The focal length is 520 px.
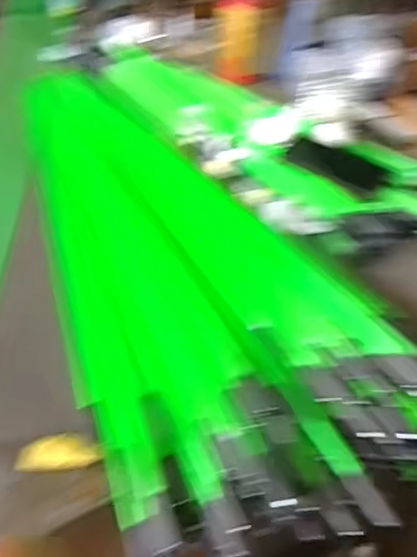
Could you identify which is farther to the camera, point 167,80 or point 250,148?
point 167,80

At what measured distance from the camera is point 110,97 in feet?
3.183

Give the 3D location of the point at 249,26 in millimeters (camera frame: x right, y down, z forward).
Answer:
(88, -542, 1077)

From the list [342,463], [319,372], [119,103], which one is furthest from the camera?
[119,103]

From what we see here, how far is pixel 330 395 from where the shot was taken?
0.447 meters

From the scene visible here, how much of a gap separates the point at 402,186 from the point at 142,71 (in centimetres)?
58.9

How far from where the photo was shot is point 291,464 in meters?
0.404

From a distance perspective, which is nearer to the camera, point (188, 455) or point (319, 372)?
point (188, 455)

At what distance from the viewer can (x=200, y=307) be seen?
1.714 feet

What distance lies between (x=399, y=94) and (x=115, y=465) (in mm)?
2510

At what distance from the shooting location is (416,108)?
2.464 m

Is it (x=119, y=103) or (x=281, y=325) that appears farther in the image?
(x=119, y=103)

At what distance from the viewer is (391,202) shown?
2.318ft

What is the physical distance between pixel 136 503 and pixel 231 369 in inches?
5.09

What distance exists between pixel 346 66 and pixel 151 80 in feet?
5.675

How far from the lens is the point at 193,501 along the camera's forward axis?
39.4 centimetres

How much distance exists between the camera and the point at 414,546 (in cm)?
114.9

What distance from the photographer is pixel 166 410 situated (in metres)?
0.450

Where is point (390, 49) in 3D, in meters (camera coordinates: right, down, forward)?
(0.871, -1.094, 2.403)

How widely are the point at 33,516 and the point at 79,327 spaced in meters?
0.187

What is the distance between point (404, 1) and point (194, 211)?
2340 millimetres

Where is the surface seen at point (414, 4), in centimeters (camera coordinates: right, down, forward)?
(98.4, -130.3, 238.0)

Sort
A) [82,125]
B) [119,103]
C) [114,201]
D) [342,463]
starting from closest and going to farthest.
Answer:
[342,463], [114,201], [82,125], [119,103]
